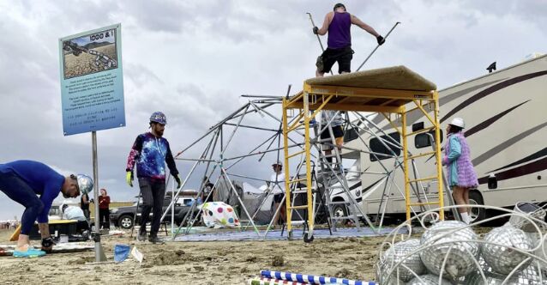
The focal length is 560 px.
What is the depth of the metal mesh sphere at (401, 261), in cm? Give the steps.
Edge pixels: (378, 268), (425, 268)
Physical size ≈ 17.5 cm
Size in the image = 425 - 378 = 47 px
Distance = focal length × physical size / size in the image = 560 × 17.5 / 47 = 208.5 cm
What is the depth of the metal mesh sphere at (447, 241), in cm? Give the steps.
Edge pixels: (420, 251), (479, 251)
Physical size ≈ 20.0 cm
Size in the image = 479 - 420 = 59 px
Distance = focal length × physical size / size in the image = 560 × 20.0 / 59 = 189.8 cm
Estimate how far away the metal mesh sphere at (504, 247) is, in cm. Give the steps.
Edge pixels: (487, 264), (525, 232)
Physical size ≈ 16.7 cm
Size in the image = √((525 - 487)² + (264 - 232)²) = 50 px
Distance = focal length × physical size / size in the image = 560 × 16.7 / 50 = 187.0 cm
